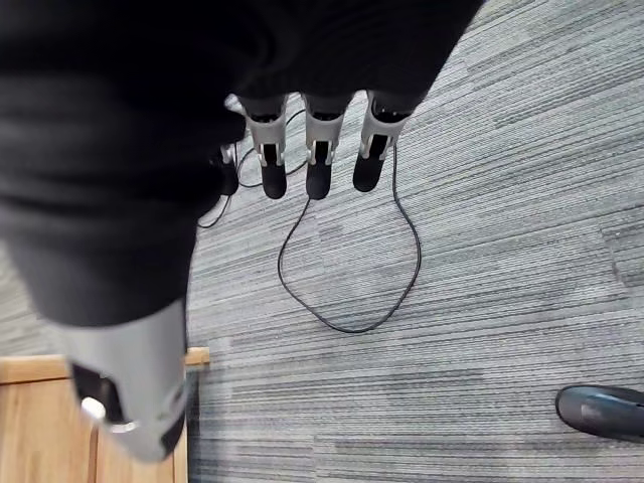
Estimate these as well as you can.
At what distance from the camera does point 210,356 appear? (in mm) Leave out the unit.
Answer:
742
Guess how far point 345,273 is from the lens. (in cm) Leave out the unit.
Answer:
60.5
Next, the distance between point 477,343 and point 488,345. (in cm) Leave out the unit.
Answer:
1.5
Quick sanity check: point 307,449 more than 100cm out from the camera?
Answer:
no
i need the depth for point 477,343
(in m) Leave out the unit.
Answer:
0.480
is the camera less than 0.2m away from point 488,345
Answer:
no
